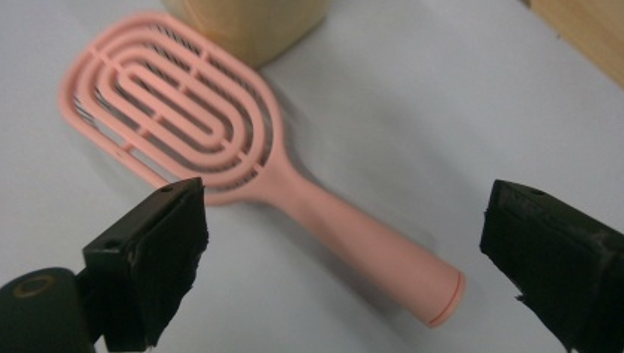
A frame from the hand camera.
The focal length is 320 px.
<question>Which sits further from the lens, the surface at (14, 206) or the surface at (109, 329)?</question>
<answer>The surface at (14, 206).</answer>
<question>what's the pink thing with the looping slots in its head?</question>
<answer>a vented hair brush</answer>
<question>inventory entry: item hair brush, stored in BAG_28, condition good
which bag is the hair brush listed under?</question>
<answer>it's listed under BAG_28.</answer>
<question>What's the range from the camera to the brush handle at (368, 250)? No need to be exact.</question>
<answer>151 millimetres.</answer>
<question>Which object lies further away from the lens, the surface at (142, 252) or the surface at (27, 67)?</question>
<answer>The surface at (27, 67).</answer>
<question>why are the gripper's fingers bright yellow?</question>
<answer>they aren't yellow, the gripper's fingers are black.</answer>
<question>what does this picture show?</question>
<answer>a pink vented brush lies on a pale grey surface between two black gripper fingers, with part of a tan object behind it and a wooden edge in the corner.</answer>
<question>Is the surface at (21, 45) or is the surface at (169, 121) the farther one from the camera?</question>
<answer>The surface at (21, 45).</answer>
